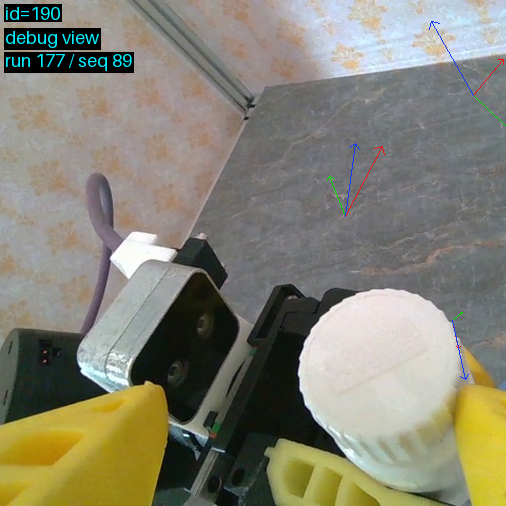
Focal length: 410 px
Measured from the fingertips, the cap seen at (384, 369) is 2 centimeters away.
